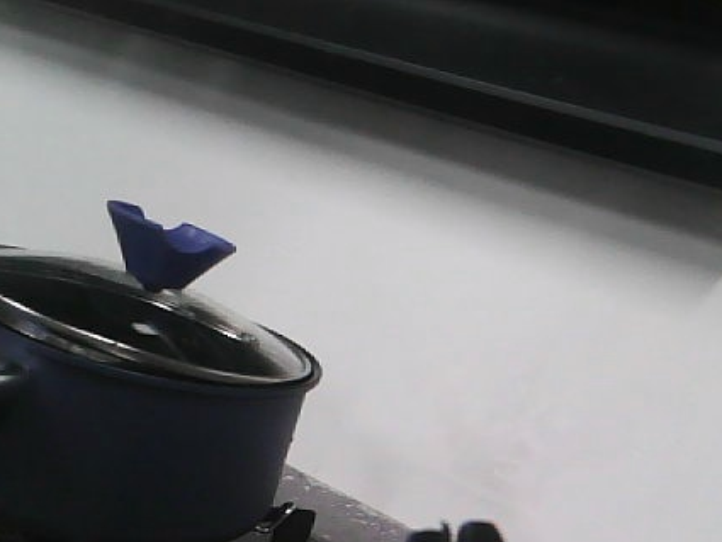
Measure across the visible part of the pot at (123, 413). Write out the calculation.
Physical span ≈ 14.2 cm
Opposite edges: (44, 536), (160, 226)
Apparent span = √((160 - 44)² + (536 - 226)²) = 331 px
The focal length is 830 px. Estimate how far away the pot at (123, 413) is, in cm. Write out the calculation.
Distance = focal length · physical span / apparent span = 830 · 14.2 / 331 = 35.6 cm
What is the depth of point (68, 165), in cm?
77.2
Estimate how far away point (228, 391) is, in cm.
34.8
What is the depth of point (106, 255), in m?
0.760
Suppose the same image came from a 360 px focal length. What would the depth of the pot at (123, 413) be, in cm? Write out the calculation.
Distance = focal length · physical span / apparent span = 360 · 14.2 / 331 = 15.4 cm
